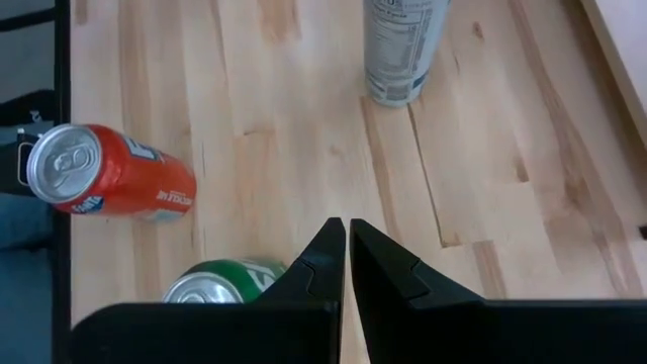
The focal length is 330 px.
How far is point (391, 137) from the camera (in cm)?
31.3
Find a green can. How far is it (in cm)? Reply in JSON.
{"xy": [225, 281], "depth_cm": 18.7}
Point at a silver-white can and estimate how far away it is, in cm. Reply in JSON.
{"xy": [402, 21], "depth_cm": 19.5}
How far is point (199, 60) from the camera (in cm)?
35.9
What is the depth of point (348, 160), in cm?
31.4
